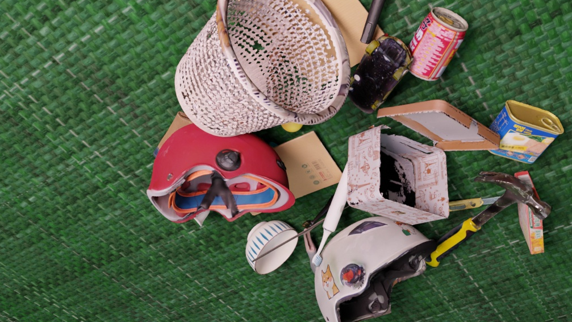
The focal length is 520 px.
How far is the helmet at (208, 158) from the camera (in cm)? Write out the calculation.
Edges: (146, 193), (292, 193)
Real size parallel to the image plane: about 24.6 cm
Size in the image = 292 - 146 = 146 px
Depth = focal length * real size / size in the image = 520 * 24.6 / 146 = 87.6 cm
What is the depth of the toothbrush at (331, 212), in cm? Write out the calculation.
Edges: (347, 168), (311, 264)
Real size parallel to the image plane: about 19.7 cm
Size in the image = sqrt((347 - 311)^2 + (264 - 168)^2) = 103 px
Depth = focal length * real size / size in the image = 520 * 19.7 / 103 = 99.5 cm
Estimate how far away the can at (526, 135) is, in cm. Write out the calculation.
Edges: (491, 123), (552, 142)
Real size parallel to the image plane: about 10.9 cm
Size in the image = sqrt((552 - 491)^2 + (142 - 123)^2) = 64 px
Depth = focal length * real size / size in the image = 520 * 10.9 / 64 = 88.6 cm
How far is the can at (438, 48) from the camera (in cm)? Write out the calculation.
Edges: (454, 12), (415, 76)
Real size parallel to the image plane: about 11.3 cm
Size in the image = sqrt((454 - 415)^2 + (76 - 12)^2) = 75 px
Depth = focal length * real size / size in the image = 520 * 11.3 / 75 = 78.3 cm
